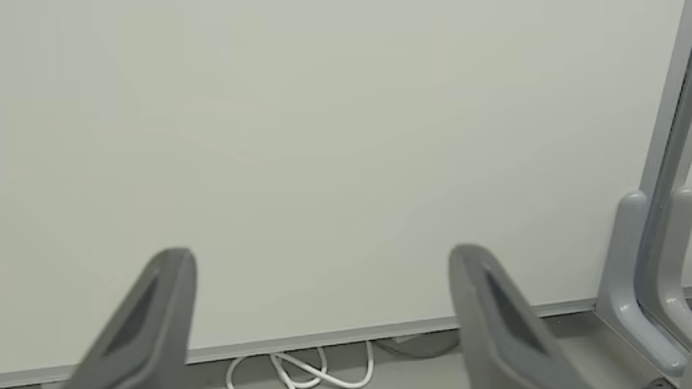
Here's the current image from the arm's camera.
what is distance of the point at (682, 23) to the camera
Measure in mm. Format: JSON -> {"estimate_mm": 758}
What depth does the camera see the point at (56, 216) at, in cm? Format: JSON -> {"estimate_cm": 68.1}
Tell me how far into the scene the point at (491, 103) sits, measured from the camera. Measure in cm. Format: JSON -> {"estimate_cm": 74.3}
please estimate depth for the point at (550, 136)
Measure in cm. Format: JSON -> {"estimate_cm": 77.9}
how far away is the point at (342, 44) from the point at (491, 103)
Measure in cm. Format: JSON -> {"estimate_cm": 18.9}
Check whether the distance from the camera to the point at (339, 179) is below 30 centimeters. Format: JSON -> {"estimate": false}
